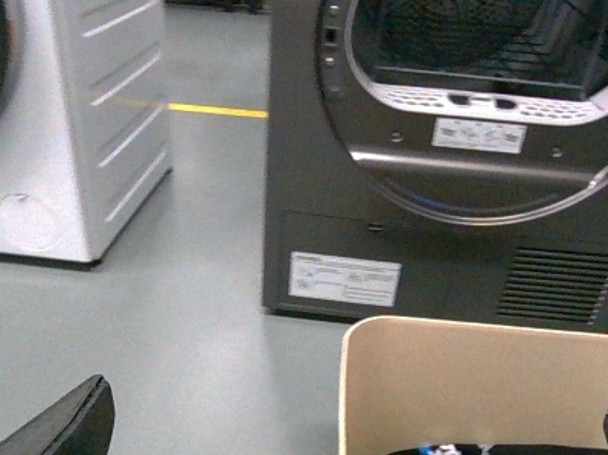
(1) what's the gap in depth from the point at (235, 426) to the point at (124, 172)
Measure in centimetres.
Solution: 44.2cm.
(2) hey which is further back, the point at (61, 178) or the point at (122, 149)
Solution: The point at (122, 149).
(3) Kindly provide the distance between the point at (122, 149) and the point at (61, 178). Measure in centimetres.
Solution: 19.4cm.
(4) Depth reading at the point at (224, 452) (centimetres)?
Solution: 75.7cm.
